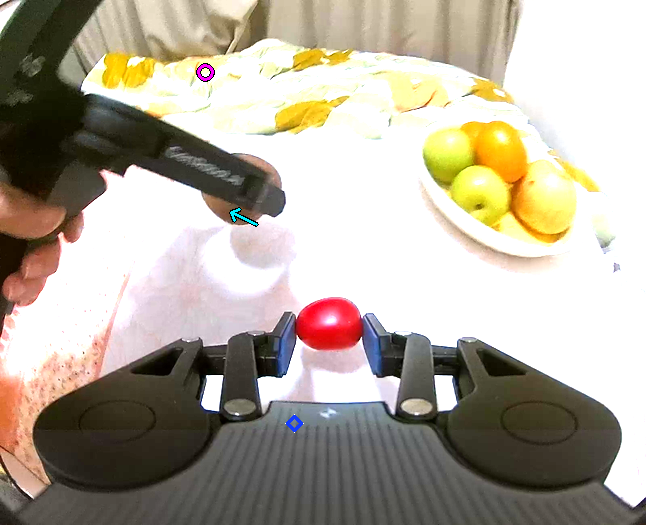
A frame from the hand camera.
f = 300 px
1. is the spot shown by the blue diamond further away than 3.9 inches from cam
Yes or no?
no
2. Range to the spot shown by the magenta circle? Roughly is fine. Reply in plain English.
I'd estimate 33 inches.
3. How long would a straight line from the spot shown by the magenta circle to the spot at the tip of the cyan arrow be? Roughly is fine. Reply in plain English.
roughly 37 inches
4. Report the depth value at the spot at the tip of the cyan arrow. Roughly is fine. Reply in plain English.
The depth is 7 inches.
